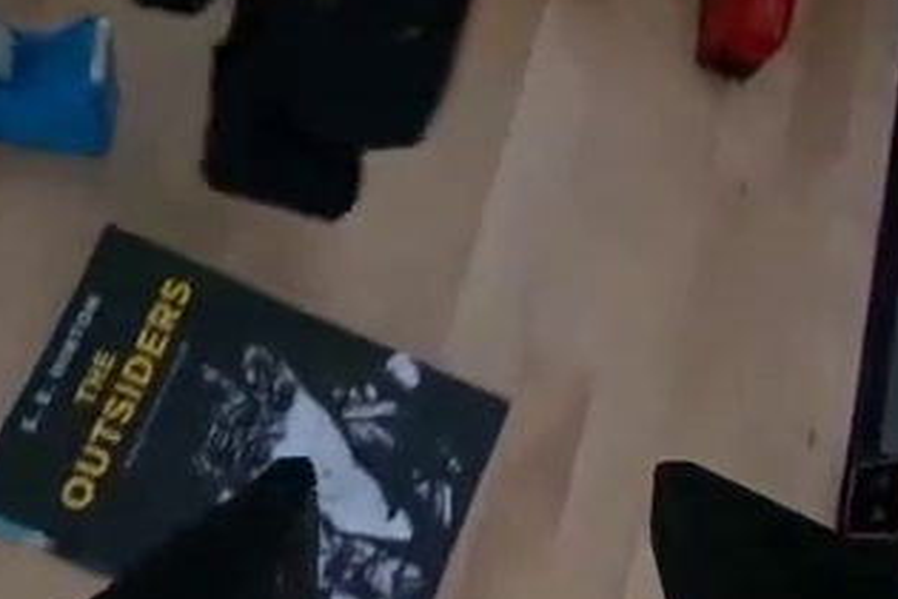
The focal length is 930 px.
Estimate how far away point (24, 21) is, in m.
0.48
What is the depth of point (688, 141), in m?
0.56
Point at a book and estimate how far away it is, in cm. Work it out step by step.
Position in the image: (198, 383)
Endpoints: (33, 371), (452, 551)
Size in the image = √((452 − 33)² + (551 − 371)²) = 456 px
True size ≈ 21.0 cm
Depth = focal length × true size / size in the image = 930 × 21.0 / 456 = 42.8 cm
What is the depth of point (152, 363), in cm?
42.7
